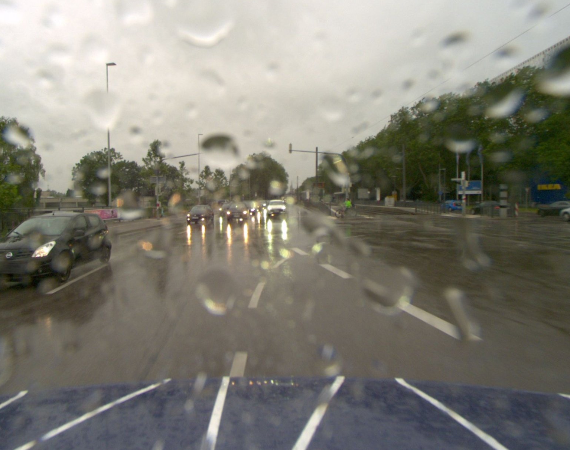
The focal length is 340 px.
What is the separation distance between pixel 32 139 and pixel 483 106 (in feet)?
232

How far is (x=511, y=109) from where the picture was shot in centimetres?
5398

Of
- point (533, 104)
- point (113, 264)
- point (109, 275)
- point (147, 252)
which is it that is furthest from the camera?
point (533, 104)

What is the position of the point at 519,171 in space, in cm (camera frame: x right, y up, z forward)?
(3142, 764, 5317)

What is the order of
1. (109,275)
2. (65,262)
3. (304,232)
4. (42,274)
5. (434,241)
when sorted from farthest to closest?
(304,232) > (434,241) > (109,275) > (65,262) > (42,274)

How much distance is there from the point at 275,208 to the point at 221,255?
24303 mm

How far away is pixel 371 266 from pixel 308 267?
1.58 metres

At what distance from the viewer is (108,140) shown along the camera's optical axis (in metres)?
23.4

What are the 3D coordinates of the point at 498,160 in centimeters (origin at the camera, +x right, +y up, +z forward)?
(2936, 939, 5413)

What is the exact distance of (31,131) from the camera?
47172 millimetres

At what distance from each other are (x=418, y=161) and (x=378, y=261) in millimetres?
59500

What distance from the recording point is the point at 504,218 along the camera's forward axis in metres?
26.4

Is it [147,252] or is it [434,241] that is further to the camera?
[434,241]

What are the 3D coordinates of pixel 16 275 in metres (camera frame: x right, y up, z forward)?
(-5.13, -0.98, 5.67)

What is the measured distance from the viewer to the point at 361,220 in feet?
85.5

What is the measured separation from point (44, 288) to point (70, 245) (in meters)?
1.04

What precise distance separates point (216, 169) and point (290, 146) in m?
46.3

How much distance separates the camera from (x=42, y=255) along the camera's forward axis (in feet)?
21.9

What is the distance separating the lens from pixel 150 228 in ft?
69.3

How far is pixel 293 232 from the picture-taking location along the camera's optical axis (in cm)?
1803

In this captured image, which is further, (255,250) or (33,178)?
(33,178)

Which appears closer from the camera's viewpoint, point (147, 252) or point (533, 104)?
point (147, 252)

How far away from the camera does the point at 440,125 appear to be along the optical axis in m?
61.8
